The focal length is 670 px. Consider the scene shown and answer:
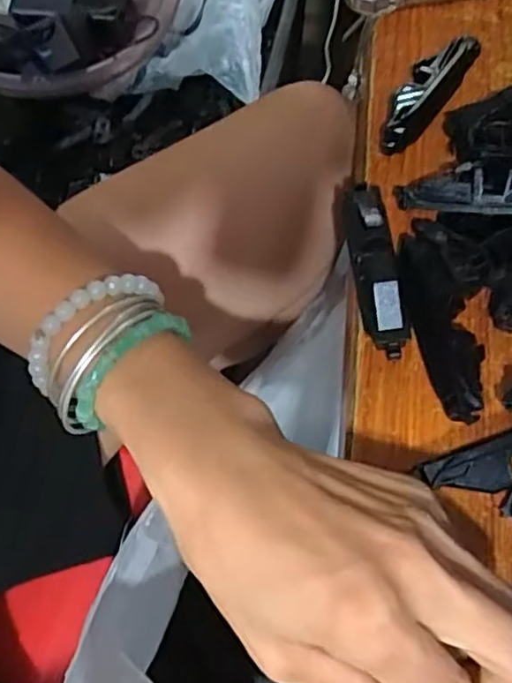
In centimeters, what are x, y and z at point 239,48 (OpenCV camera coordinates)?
(-1.8, -33.3, 74.9)

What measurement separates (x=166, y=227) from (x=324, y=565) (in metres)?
0.214

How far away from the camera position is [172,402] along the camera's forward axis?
0.769 feet

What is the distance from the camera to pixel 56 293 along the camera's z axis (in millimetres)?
266

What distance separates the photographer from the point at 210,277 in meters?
0.364

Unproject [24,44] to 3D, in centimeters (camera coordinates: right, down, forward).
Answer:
(-23.4, -30.1, 67.0)

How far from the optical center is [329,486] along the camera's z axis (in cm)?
21.0

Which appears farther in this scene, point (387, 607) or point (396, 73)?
point (396, 73)

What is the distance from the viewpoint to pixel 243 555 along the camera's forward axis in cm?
19.9

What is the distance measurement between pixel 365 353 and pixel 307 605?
11.9cm

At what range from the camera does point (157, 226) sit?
349mm

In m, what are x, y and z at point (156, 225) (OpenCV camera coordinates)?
(-0.052, -0.061, 0.349)

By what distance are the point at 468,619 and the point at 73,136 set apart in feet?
2.293

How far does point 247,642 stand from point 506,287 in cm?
17.3

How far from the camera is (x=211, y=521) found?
207 millimetres

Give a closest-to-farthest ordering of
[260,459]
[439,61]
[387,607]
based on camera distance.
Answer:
[387,607] < [260,459] < [439,61]

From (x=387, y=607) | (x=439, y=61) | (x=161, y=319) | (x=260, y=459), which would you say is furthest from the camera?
(x=439, y=61)

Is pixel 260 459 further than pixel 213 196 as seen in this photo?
No

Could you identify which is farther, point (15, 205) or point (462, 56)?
point (462, 56)

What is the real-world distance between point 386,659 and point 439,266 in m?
0.163

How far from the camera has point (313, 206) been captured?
0.355 m

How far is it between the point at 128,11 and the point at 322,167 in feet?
1.660

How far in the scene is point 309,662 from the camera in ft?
0.659
